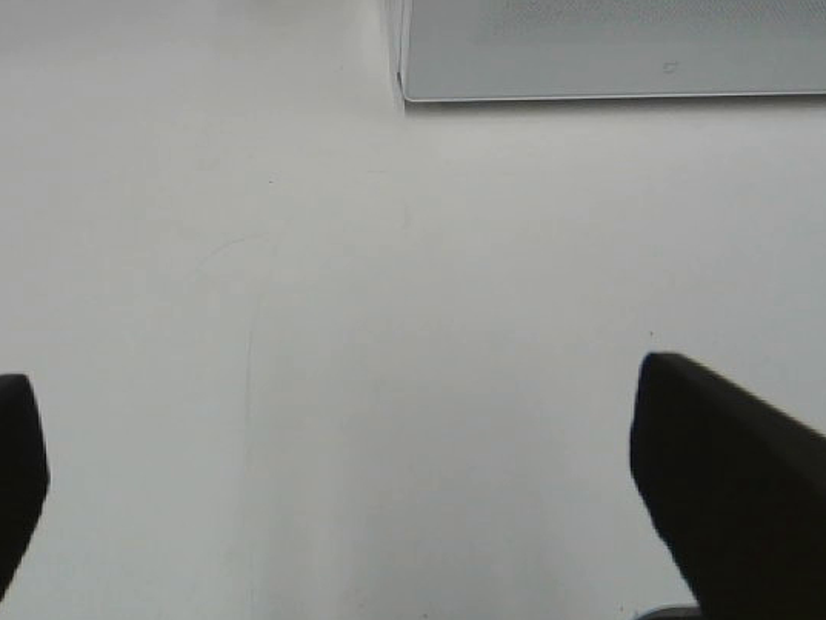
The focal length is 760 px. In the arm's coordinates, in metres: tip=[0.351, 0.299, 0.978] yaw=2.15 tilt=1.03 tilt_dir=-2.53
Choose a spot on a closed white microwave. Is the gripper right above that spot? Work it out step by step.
Closed white microwave: at (605, 5)
Where the gripper would land: below the image
Offset right in the image ≈ 0.161 m
Offset up in the image ≈ 0.364 m
Image right, in the arm's axes = (cos(yaw), sin(yaw)) = (cos(2.15), sin(2.15)) = (-0.547, 0.837)
Image up, in the arm's axes = (-sin(yaw), cos(yaw)) = (-0.837, -0.547)
Move = offset right × image right + offset up × image up = 0.161 × (-0.547, 0.837) + 0.364 × (-0.837, -0.547) = (-0.393, -0.064) m
Target = tip + move = (0.351, 0.299) + (-0.393, -0.064) = (-0.042, 0.235) m
Distance to move = √((-0.393)² + (-0.064)²) = 0.398 m
Lined up (within 0.02 m)? 0.398 ≥ 0.02, so no
